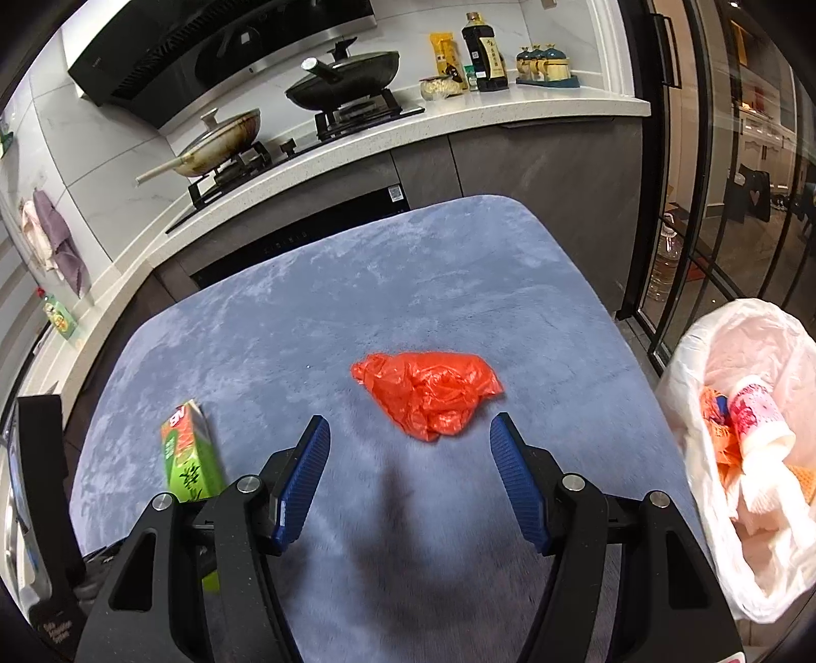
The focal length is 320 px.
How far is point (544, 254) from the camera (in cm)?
24.9
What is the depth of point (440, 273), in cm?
26.7
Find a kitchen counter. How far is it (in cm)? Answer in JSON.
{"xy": [459, 119], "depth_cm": 49.1}
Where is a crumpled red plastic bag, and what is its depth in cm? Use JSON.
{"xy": [431, 390], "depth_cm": 15.3}
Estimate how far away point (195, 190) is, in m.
0.704
